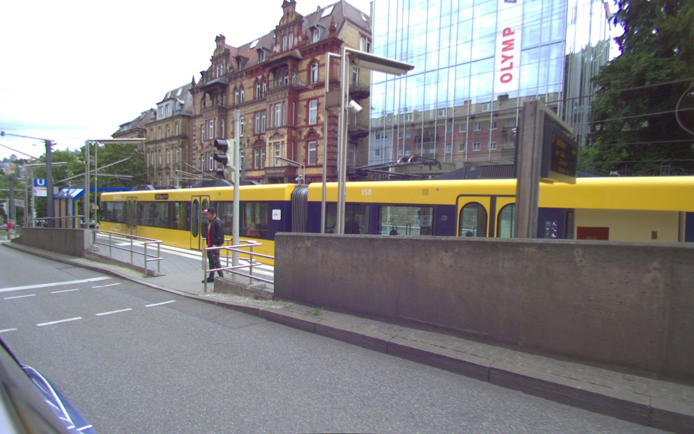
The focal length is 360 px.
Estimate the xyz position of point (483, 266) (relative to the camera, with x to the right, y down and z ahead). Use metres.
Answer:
(1.47, 0.51, 3.74)

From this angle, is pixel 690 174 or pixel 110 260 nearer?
pixel 690 174

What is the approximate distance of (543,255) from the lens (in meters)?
3.37

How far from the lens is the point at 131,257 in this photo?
12.7m

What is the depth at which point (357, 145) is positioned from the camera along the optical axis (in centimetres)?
3478

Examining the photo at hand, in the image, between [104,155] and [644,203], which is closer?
[644,203]

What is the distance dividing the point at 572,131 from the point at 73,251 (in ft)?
90.2

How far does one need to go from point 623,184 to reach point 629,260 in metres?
3.25

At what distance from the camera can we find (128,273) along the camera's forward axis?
9.90 metres

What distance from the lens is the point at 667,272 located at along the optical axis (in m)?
2.82

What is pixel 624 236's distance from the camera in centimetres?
304

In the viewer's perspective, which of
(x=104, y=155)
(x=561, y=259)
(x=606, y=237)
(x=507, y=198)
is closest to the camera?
(x=606, y=237)

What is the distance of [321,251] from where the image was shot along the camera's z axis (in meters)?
5.29

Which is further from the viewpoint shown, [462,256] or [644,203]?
[644,203]

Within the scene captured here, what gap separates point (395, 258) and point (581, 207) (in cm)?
359

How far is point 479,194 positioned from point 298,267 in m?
5.46

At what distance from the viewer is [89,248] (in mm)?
13574

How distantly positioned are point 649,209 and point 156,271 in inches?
412

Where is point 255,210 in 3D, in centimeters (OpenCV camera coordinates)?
(-371, -21, 1556)

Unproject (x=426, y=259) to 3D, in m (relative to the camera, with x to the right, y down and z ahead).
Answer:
(0.98, 0.49, 4.17)

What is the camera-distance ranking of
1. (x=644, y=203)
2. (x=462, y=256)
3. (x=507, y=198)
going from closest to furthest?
1. (x=462, y=256)
2. (x=644, y=203)
3. (x=507, y=198)

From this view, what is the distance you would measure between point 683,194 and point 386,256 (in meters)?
4.37

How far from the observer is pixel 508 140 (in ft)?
82.0
